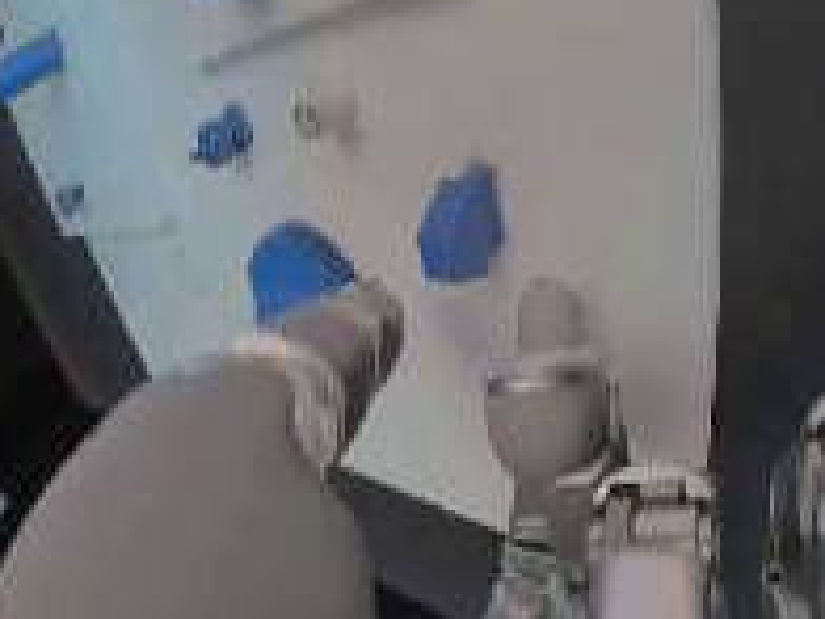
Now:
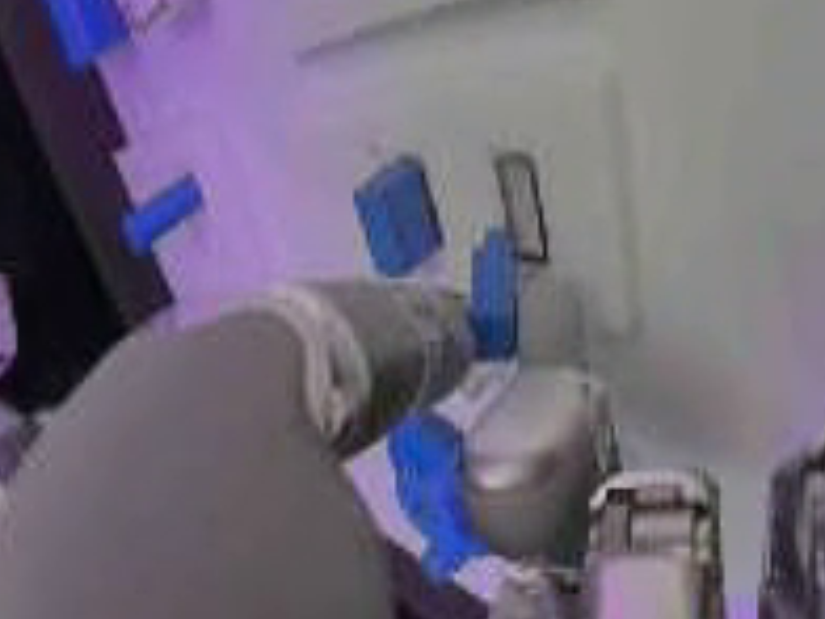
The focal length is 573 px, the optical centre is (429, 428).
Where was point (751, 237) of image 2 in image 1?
out of view
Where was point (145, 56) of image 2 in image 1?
out of view
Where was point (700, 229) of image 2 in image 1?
out of view
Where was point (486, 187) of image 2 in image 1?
out of view
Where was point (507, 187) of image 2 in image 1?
out of view
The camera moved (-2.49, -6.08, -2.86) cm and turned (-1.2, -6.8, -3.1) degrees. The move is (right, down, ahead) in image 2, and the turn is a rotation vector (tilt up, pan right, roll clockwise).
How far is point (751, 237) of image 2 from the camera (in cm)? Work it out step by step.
Same point in image 1: out of view, so can't triangulate
Depth ≈ 10.4 cm
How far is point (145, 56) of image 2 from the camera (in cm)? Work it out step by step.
Same point in image 1: out of view, so can't triangulate
Depth ≈ 24.2 cm
